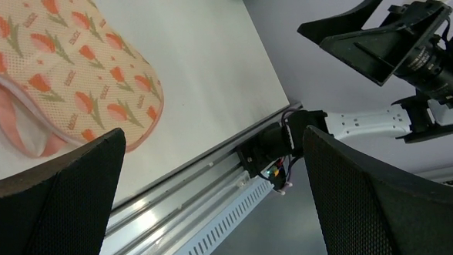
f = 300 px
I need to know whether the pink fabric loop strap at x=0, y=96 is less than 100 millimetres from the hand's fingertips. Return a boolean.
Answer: False
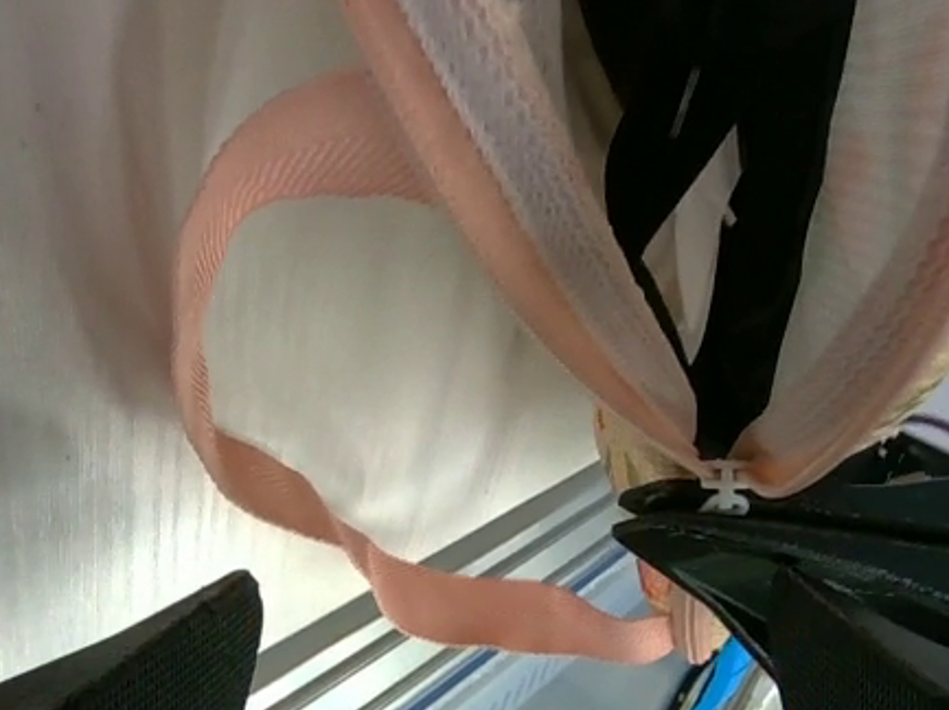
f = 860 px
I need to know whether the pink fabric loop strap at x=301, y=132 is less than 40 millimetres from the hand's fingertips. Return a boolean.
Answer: False
